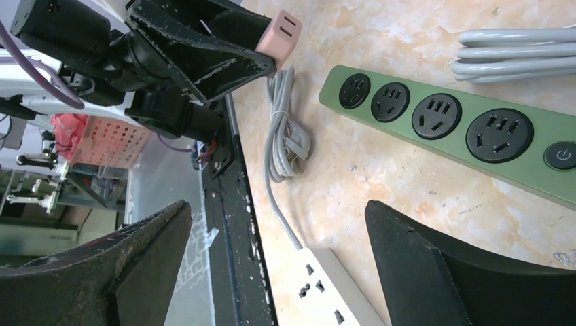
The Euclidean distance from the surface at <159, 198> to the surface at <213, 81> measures 52.2 centimetres.
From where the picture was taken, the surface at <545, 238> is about 18.0 centimetres away.
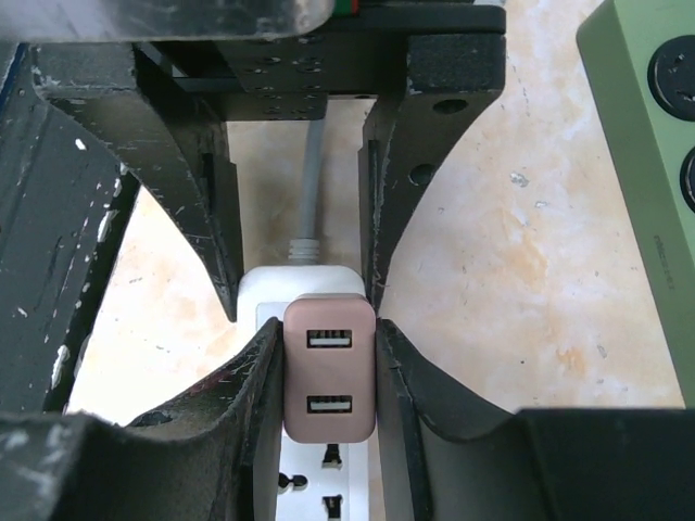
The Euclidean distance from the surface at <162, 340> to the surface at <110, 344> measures 2.3 centimetres.
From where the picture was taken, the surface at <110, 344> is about 20.4 centimetres away.
